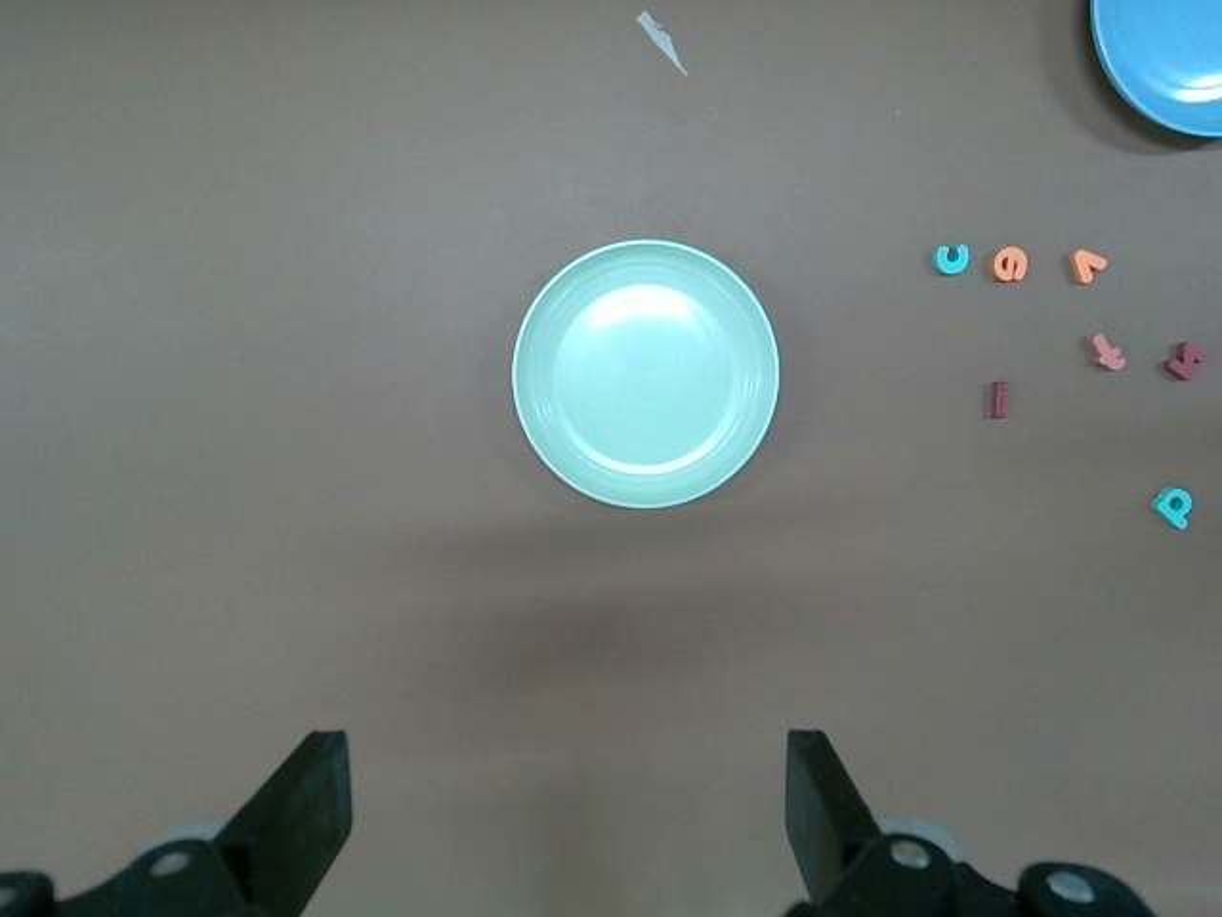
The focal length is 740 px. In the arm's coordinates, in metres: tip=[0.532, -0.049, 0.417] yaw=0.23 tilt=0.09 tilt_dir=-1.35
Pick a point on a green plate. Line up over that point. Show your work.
Green plate: at (644, 373)
Where the gripper would land: (604, 450)
Error right in the picture: about 0.031 m
Error up in the picture: about 0.058 m
Picture right, in the arm's axes = (cos(yaw), sin(yaw)) = (cos(0.23), sin(0.23)) = (0.974, 0.228)
Picture up, in the arm's axes = (-sin(yaw), cos(yaw)) = (-0.228, 0.974)
Move = error right * picture right + error up * picture up = 0.031 * (0.974, 0.228) + 0.058 * (-0.228, 0.974) = (0.017, 0.064) m
Goal = tip + move = (0.532, -0.049) + (0.017, 0.064) = (0.549, 0.015) m
Distance to move = sqrt(0.017^2 + 0.064^2) = 0.066 m
Lined up before moving (within 0.02 m)? 0.066 >= 0.02, so no
